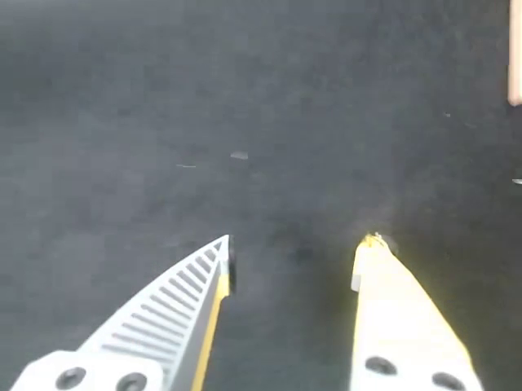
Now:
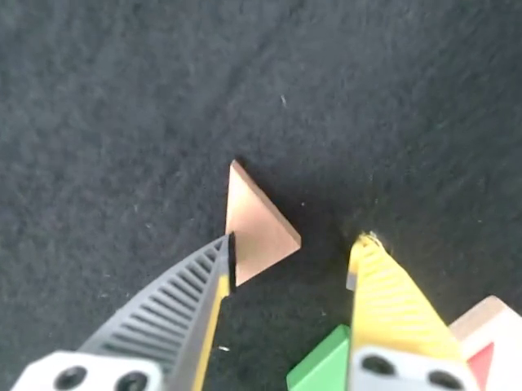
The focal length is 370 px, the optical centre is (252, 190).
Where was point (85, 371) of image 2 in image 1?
on the gripper
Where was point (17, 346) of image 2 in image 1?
[332, 157]
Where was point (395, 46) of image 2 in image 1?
out of view
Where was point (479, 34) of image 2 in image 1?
out of view
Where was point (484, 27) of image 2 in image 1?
out of view
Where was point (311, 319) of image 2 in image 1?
out of view
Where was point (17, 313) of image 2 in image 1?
[339, 123]
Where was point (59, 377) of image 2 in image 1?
on the gripper
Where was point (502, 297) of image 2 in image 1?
out of view
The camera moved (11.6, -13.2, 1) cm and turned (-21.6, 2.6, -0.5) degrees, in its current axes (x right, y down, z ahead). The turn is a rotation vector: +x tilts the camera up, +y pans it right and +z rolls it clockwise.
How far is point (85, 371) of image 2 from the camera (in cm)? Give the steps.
Same point in image 1: it moves with the camera, so can't triangulate
Depth ≈ 7.0 cm
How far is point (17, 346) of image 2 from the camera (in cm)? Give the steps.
Same point in image 1: (332, 157)
Lens distortion: small
With the camera's turn undone = (332, 157) rotated by (21.6, -2.6, 0.5) degrees = (323, 6)
Shift in y = 6 - 346 = -340 px
Pixels from centre = 6 - 190 = -184 px
Depth = (focal length * move down - pixels from centre * move ahead) / shift = (370 * (-13.2) - (-184) * 1) / (-340) = (-4884 - (-184)) / (-340) = -4700 / (-340) = 13.8 cm
